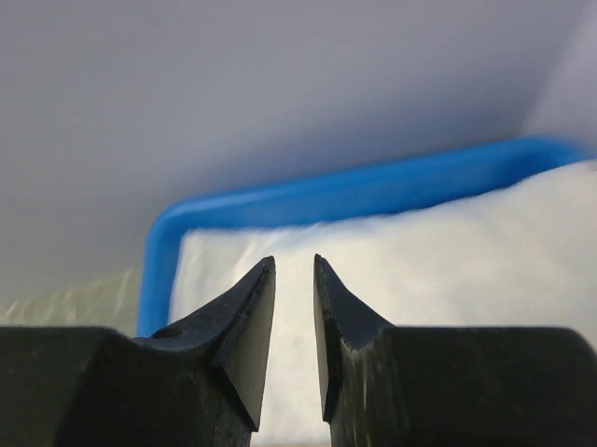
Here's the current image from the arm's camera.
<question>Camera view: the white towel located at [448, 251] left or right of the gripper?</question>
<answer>right</answer>
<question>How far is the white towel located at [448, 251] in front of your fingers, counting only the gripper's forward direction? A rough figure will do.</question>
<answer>about 4 in</answer>
